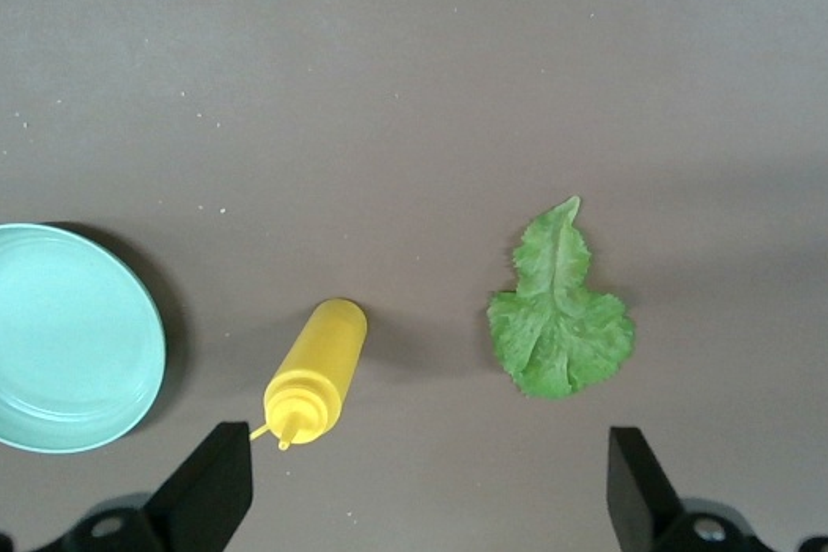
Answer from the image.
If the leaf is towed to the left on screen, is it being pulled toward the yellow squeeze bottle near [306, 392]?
yes
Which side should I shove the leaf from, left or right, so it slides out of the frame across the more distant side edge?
right
